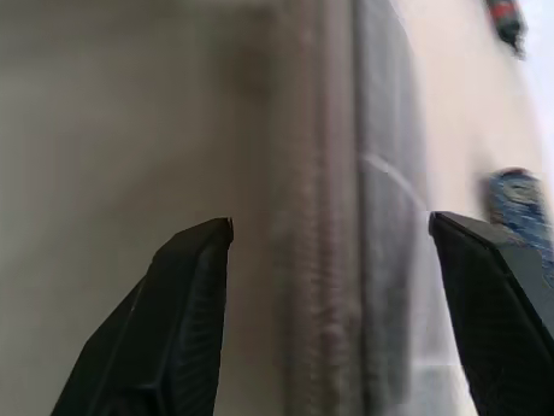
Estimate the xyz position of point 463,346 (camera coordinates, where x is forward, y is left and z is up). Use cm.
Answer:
(8.2, -3.3, -2.4)

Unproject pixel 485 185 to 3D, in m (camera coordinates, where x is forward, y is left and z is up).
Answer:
(0.346, -0.157, 0.017)

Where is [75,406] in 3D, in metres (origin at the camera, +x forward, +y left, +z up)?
(0.061, 0.025, -0.025)

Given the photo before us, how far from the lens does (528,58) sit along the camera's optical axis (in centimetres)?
63.8

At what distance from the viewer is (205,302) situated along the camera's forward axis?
0.08m

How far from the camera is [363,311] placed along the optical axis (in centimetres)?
7.3

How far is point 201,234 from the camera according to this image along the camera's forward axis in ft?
0.29

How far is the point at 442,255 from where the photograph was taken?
8.9cm

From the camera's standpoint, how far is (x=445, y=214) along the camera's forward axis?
9.2cm

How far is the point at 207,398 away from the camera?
0.08 metres

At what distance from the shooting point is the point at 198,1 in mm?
156

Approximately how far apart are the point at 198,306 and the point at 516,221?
0.30 metres

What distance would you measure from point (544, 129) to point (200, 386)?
2.167 ft

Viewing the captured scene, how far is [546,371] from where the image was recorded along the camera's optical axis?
0.06 meters

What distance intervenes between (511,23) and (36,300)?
0.64 m

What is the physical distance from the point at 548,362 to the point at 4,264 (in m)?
0.09
